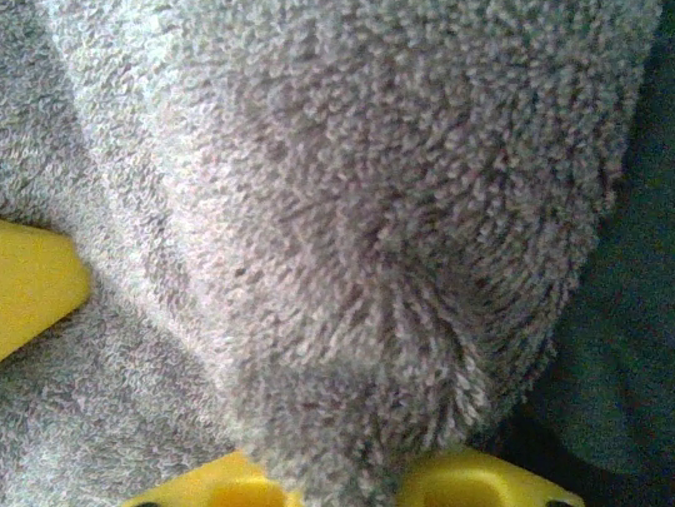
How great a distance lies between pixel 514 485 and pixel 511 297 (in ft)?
0.09

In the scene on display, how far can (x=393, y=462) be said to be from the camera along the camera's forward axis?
6.2cm

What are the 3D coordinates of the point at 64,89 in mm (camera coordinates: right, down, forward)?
(-66, -39, 118)

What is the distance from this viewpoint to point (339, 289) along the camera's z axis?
0.07 metres

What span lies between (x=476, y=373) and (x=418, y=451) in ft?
0.04

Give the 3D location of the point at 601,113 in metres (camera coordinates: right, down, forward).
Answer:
(0.038, -0.020, 0.069)

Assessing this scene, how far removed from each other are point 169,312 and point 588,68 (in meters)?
0.09

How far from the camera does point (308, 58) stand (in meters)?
0.07

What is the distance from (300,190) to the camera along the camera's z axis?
2.74 inches

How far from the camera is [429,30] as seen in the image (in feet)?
0.22

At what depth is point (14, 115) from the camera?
0.12 metres

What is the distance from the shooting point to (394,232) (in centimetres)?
6.9

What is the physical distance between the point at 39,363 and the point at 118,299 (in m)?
0.03

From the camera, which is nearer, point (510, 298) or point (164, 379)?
point (510, 298)

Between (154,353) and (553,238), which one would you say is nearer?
(553,238)

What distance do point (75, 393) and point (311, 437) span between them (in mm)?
90

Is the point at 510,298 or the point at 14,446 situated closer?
the point at 510,298

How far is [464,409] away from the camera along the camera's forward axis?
0.214 ft

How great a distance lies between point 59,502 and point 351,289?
0.10 m

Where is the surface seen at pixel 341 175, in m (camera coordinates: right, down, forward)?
(0.001, -0.011, 0.068)

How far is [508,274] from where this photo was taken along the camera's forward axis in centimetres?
7.3
